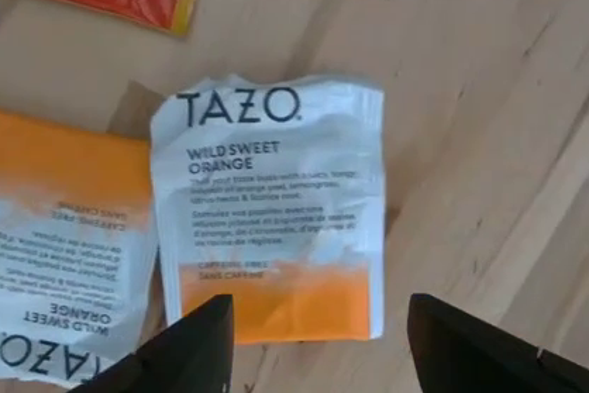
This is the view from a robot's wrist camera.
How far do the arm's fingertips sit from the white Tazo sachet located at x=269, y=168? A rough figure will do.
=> Roughly 5 centimetres.
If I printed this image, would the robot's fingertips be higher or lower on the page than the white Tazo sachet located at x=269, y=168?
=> Lower.
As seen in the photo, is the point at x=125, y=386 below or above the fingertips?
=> Below.
